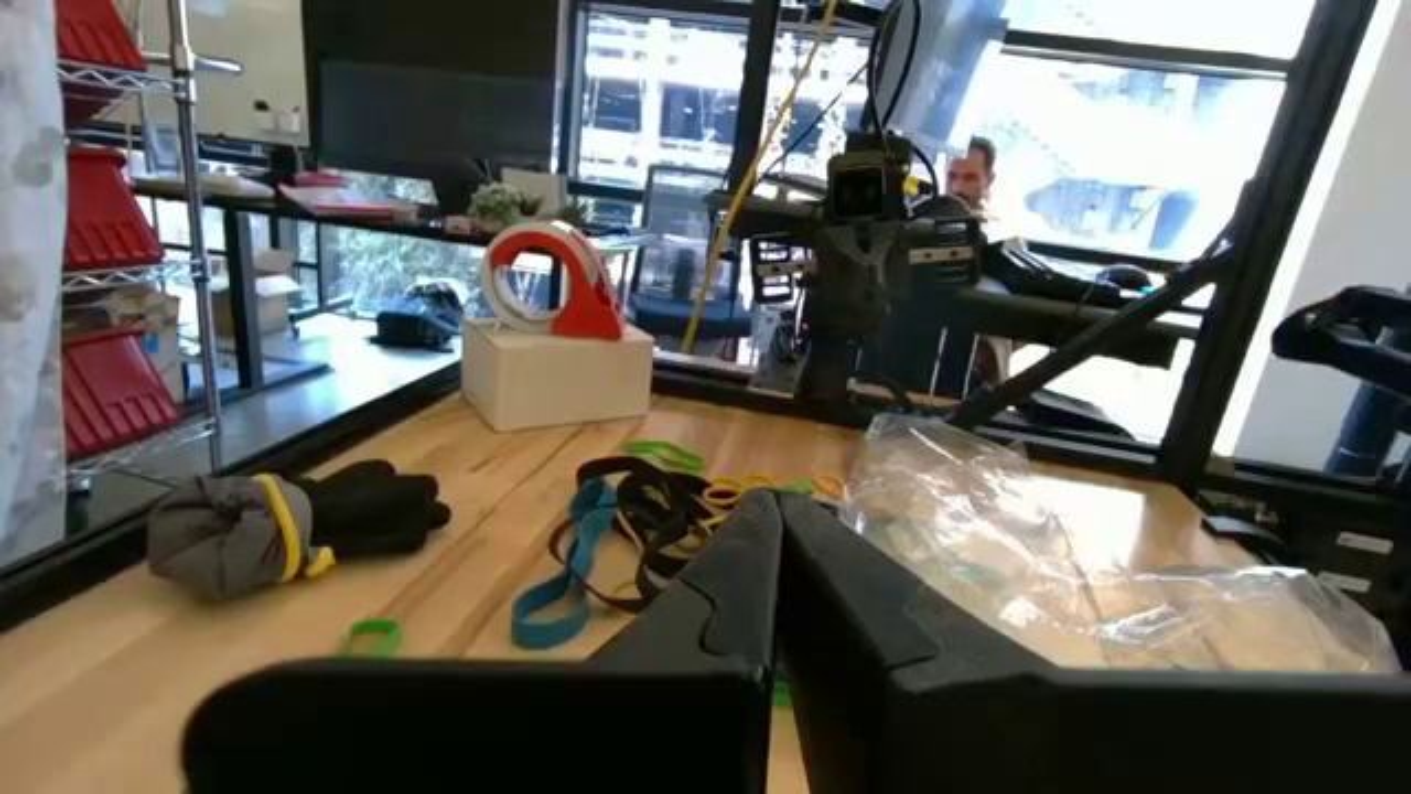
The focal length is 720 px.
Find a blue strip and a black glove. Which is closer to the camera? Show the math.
Blue strip: pixel (536, 636), depth ≈ 36.5 cm
Black glove: pixel (380, 510), depth ≈ 42.2 cm
Compare the depths: 36.5 < 42.2
Answer: blue strip
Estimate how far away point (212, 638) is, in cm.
34.3
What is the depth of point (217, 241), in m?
2.682
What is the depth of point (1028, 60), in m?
2.787
